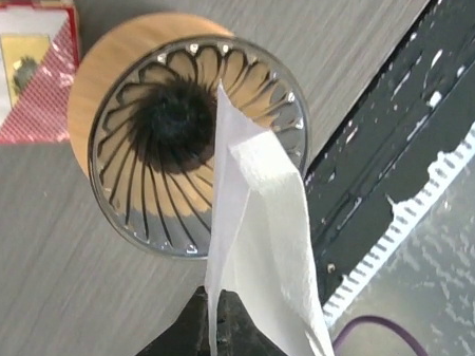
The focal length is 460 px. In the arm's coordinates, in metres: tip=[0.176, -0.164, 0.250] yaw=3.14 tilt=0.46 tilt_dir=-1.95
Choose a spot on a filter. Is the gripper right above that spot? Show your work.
Filter: pixel (263, 219)
Where the gripper would land: (175, 165)
Gap right in the image ~ 0.015 m
Gap up in the image ~ 0.025 m (as if seen from straight overhead; perspective puts the point's pixel below the landing spot)
Image right, in the arm's axes = (cos(yaw), sin(yaw)) = (cos(3.14), sin(3.14)) = (-1.000, 0.002)
Image up, in the arm's axes = (-sin(yaw), cos(yaw)) = (-0.002, -1.000)
Move = gap right * image right + gap up * image up = 0.015 * (-1.000, 0.002) + 0.025 * (-0.002, -1.000) = (-0.015, -0.025) m
New position = tip + move = (0.176, -0.164) + (-0.015, -0.025) = (0.161, -0.189) m
Distance to move = sqrt((-0.015)**2 + (-0.025)**2) = 0.029 m
Lined up (within 0.02 m)? 0.029 >= 0.02, so no
